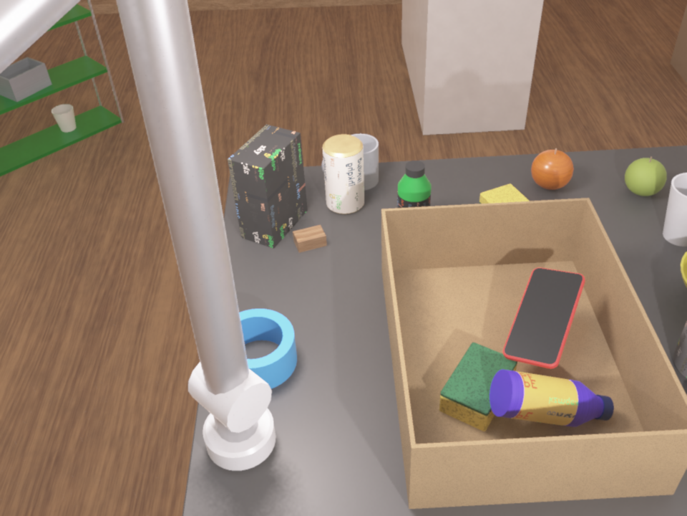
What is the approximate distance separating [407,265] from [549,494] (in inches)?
16.24

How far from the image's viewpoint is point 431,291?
3.484 ft

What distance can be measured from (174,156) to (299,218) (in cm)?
62.9

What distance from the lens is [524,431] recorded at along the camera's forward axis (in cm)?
87.2

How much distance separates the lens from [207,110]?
2.78 m

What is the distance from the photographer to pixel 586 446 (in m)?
0.73

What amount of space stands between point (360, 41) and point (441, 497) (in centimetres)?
269.2

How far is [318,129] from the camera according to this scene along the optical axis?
103.99 inches

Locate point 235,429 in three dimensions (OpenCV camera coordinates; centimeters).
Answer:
(-12.1, 19.1, 79.3)

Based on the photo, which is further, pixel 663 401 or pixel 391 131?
pixel 391 131

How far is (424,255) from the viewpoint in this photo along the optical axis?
3.547 feet

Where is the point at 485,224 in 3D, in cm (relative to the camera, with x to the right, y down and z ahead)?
(20.9, -4.9, 104.6)

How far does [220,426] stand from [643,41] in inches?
114.34

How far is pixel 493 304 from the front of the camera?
103.7cm

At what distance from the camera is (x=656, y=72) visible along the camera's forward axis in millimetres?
2868

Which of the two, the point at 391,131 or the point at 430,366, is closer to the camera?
the point at 430,366

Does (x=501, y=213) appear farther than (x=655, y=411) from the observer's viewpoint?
Yes

